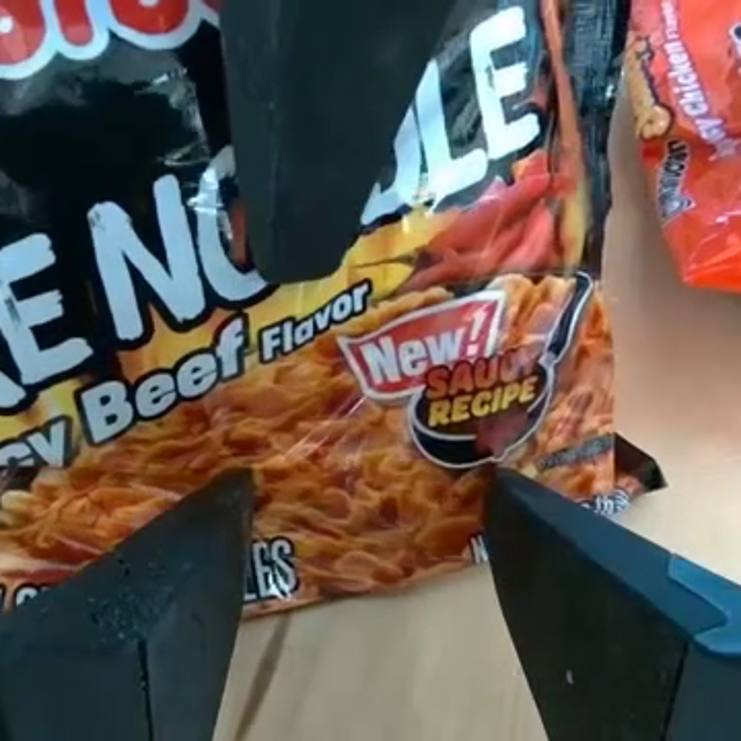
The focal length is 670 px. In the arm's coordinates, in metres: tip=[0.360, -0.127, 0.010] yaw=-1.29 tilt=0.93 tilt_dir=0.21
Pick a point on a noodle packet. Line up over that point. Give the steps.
Noodle packet: pixel (97, 367)
Where the gripper would land: (363, 492)
Gap right in the image: about -0.039 m
Gap up in the image: about 0.005 m
Image right, in the arm's axes = (cos(yaw), sin(yaw)) = (cos(-1.29), sin(-1.29)) = (0.277, -0.961)
Image up, in the arm's axes = (-sin(yaw), cos(yaw)) = (0.961, 0.277)
Move = gap right * image right + gap up * image up = -0.039 * (0.277, -0.961) + 0.005 * (0.961, 0.277) = (-0.006, 0.039) m
Goal = tip + move = (0.360, -0.127) + (-0.006, 0.039) = (0.354, -0.088) m
Length of the move = sqrt((-0.006)^2 + 0.039^2) = 0.039 m
Lined up before moving (within 0.02 m)? 0.039 >= 0.02, so no
